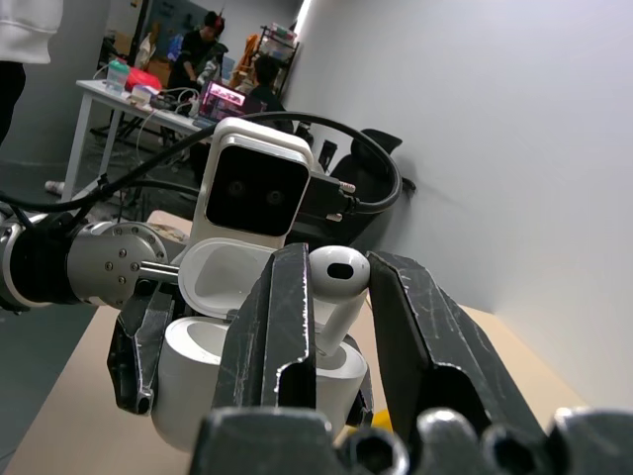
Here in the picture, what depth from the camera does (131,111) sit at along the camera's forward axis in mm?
1533

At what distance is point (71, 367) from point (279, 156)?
29.1 centimetres

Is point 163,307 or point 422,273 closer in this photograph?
point 422,273

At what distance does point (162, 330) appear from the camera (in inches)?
5.10

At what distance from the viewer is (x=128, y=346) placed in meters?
0.118

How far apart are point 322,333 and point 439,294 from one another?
5.0 centimetres

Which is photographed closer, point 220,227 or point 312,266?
point 312,266

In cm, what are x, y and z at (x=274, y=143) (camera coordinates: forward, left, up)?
(17.0, 1.6, 4.0)

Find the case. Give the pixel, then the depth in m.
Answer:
[198, 365], 0.100 m

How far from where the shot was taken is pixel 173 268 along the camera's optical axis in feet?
0.523

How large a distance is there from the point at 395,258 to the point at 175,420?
72 mm

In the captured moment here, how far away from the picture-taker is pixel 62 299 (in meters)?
0.255

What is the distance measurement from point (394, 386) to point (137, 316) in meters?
0.096

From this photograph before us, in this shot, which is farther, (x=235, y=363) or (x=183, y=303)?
(x=183, y=303)

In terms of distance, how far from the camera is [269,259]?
0.298 ft

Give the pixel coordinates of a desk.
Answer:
[176,120]

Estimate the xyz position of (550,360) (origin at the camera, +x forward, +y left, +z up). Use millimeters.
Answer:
(742, -460, -240)

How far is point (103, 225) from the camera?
9.86 inches

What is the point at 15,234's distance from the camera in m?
0.252
